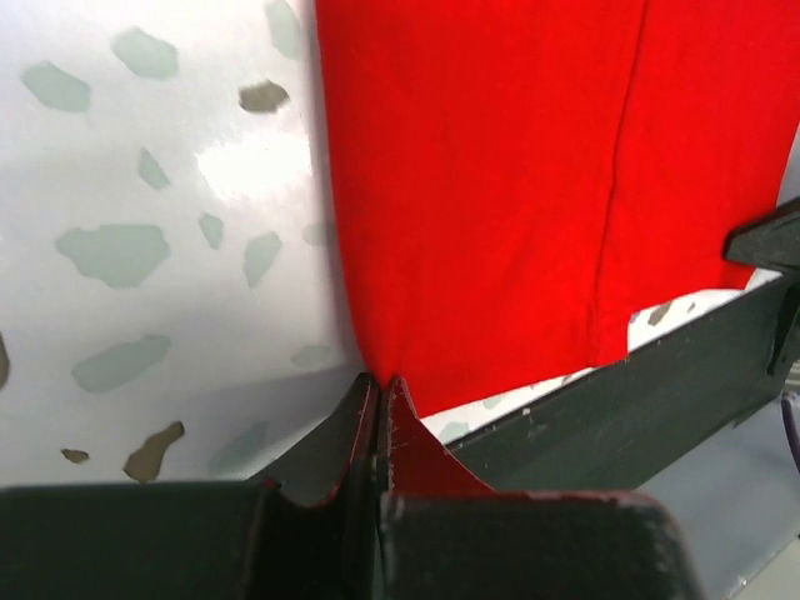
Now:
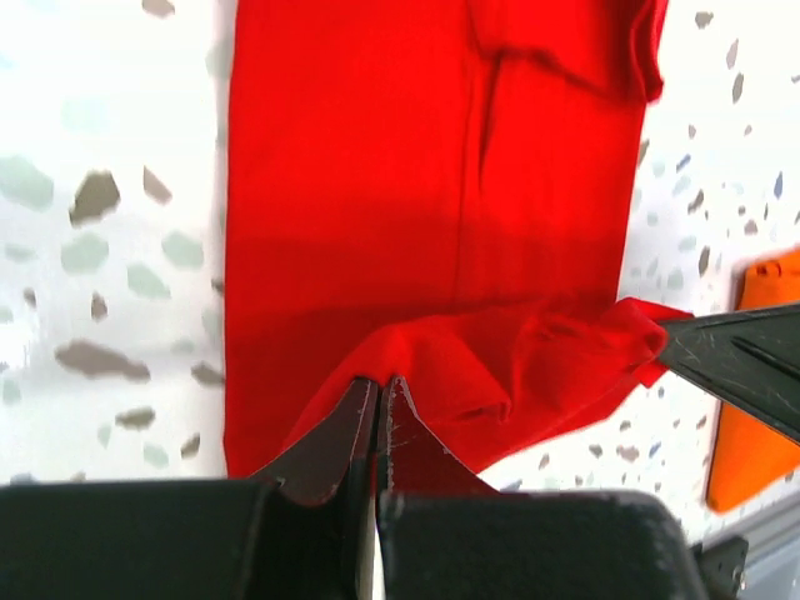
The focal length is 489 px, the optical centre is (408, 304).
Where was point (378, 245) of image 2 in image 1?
out of view
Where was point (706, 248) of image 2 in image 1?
out of view
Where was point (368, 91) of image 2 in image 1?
out of view
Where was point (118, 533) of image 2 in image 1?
on the gripper
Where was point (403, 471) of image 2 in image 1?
on the gripper
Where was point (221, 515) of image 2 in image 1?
on the gripper
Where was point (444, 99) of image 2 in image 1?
out of view
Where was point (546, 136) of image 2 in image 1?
out of view
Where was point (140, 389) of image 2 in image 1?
out of view
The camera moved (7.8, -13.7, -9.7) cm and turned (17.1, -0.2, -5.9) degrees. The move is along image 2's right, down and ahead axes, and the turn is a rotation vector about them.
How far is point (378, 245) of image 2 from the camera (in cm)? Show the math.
Same point in image 1: out of view, so can't triangulate
Depth: about 21.6 cm
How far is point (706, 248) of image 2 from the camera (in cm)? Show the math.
Same point in image 1: out of view, so can't triangulate
Depth: about 35.3 cm
